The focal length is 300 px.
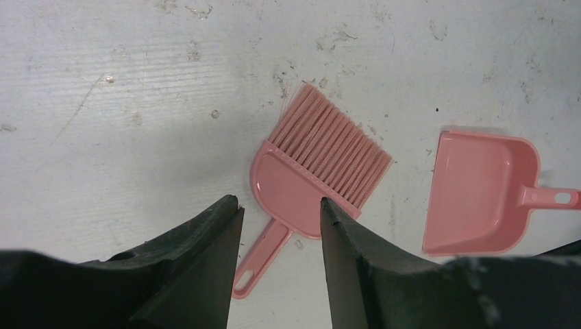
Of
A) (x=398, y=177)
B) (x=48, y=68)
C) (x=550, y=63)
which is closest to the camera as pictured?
(x=48, y=68)

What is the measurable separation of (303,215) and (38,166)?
21.1 centimetres

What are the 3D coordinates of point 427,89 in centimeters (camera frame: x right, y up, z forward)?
(14.5, 8.2, 30.8)

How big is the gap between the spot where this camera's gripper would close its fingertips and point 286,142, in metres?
0.120

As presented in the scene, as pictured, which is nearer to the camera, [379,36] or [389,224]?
[379,36]

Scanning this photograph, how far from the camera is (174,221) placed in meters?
0.245

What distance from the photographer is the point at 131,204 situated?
231 millimetres

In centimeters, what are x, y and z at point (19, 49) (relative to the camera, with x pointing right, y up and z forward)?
(-17.6, 7.7, 19.2)

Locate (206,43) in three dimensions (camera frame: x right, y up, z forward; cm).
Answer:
(-6.4, 9.7, 22.9)

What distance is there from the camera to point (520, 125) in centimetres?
36.6

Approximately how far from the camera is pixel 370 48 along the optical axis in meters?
0.277

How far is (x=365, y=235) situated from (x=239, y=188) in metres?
0.178

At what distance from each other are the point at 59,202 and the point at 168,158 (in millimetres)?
82

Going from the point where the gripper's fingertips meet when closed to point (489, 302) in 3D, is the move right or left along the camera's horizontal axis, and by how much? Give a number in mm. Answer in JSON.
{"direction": "right", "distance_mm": 26}

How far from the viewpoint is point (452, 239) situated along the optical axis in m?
0.360

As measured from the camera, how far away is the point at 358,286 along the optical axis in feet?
0.199

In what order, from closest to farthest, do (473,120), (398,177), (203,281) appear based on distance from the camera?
(203,281)
(398,177)
(473,120)

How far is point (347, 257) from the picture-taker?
0.077 metres

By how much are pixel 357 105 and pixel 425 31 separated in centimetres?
10.6

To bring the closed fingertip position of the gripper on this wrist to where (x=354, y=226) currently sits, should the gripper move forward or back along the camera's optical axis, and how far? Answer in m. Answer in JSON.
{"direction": "back", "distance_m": 0.048}

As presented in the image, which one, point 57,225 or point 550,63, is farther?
point 550,63

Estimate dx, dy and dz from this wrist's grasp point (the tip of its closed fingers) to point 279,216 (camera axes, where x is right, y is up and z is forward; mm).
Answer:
(-4, -28, 123)

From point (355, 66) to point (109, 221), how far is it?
9.72 inches

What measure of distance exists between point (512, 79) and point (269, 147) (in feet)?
1.014

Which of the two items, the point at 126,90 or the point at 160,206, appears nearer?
the point at 126,90

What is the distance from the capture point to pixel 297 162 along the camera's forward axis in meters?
0.269

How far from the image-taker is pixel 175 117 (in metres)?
0.231
